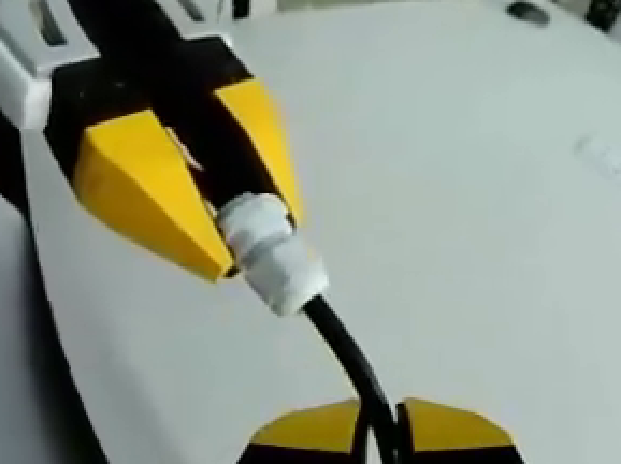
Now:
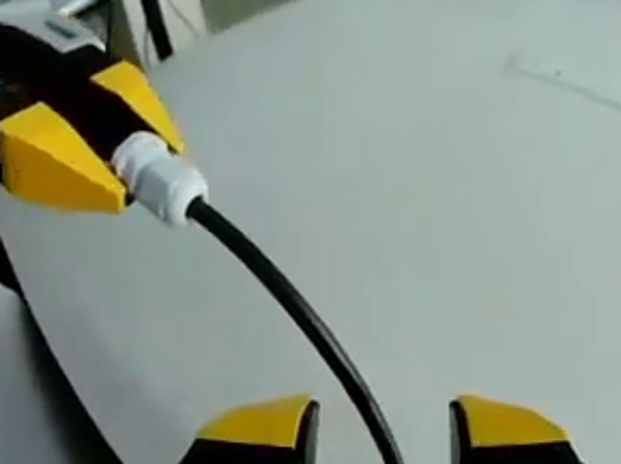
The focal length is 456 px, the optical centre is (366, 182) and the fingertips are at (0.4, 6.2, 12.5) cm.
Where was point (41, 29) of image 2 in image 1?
out of view
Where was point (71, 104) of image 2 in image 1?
[185, 124]
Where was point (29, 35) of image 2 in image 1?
out of view
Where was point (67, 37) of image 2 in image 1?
[193, 17]
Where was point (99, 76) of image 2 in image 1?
[225, 92]
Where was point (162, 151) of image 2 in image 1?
[283, 224]
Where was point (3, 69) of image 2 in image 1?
[107, 40]
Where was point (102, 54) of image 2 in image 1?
[228, 54]
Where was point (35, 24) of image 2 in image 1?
out of view
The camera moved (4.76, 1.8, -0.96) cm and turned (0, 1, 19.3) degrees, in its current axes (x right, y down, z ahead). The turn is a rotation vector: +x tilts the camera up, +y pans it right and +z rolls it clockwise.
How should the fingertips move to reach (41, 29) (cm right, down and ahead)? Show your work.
Match in image 1: out of view, so can't triangulate
Depth by eye ≈ 15.2 cm
Right of the camera ≈ -14.0 cm
Down from the camera ≈ -6.6 cm
Offset = (right, down, depth) − fingertips = (-14.0, -6.6, 15.2) − (0.4, 6.2, 12.5) = (-14.4, -12.8, 2.7) cm
Is that point where the fingertips would close? no
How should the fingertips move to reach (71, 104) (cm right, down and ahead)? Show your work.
Match in image 1: (185, 124)
Lens distortion: too large to triangulate
Depth by eye ≈ 14.0 cm
Right of the camera ≈ -10.8 cm
Down from the camera ≈ -2.9 cm
Offset = (right, down, depth) − fingertips = (-10.8, -2.9, 14.0) − (0.4, 6.2, 12.5) = (-11.2, -9.1, 1.5) cm
Is that point where the fingertips would close? no
